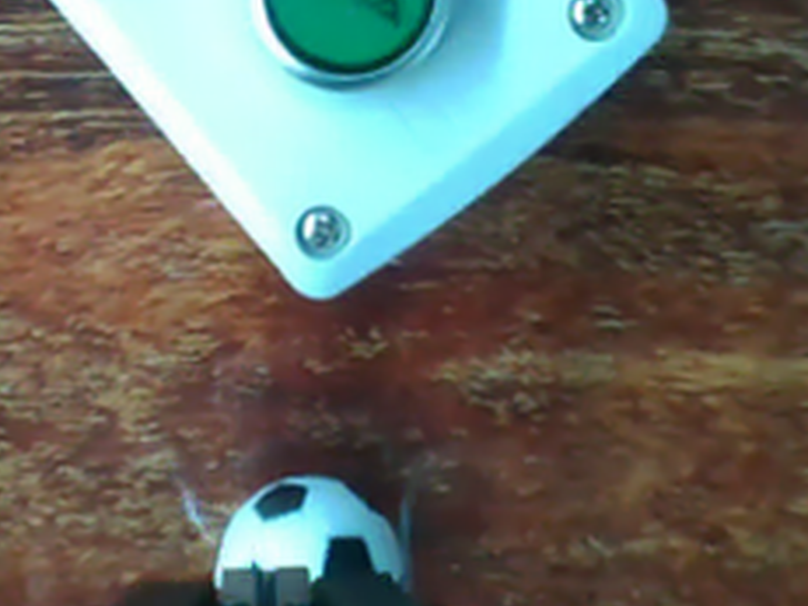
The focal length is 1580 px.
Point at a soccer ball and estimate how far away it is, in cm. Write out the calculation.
Position in the image: (299, 513)
Opposite edges: (225, 530), (393, 530)
Size in pixels = 393 − 225 = 168 px
True size ≈ 3.1 cm
Distance = focal length × true size ÷ size in pixels = 1580 × 3.1 ÷ 168 = 29.2 cm
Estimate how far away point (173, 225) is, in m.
0.31
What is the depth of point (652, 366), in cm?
31.4
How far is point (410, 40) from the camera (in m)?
0.22
